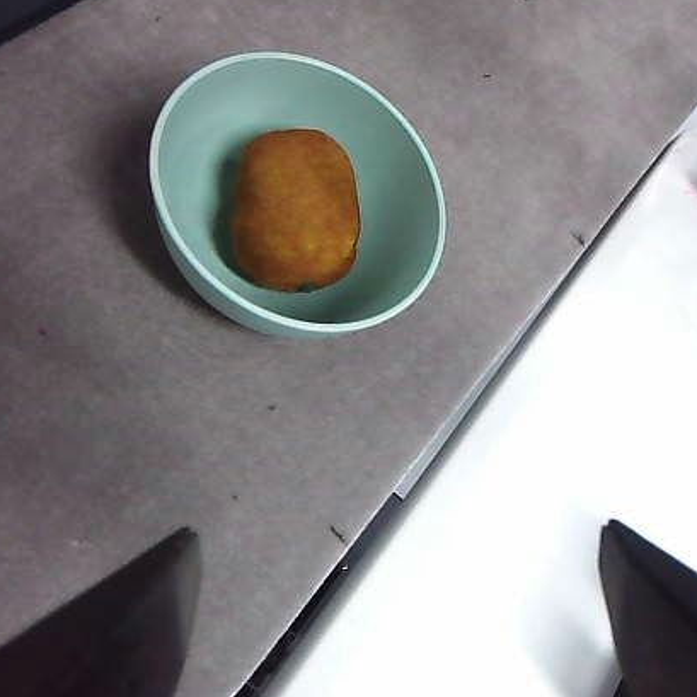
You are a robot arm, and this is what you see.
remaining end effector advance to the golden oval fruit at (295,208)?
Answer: Approx. 20.6 cm
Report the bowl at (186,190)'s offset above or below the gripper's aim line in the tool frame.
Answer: Up by 2.3 cm
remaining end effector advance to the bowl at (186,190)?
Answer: Approx. 22.9 cm
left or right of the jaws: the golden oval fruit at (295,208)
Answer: Left
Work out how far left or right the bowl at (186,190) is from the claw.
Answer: Left by 9.3 cm
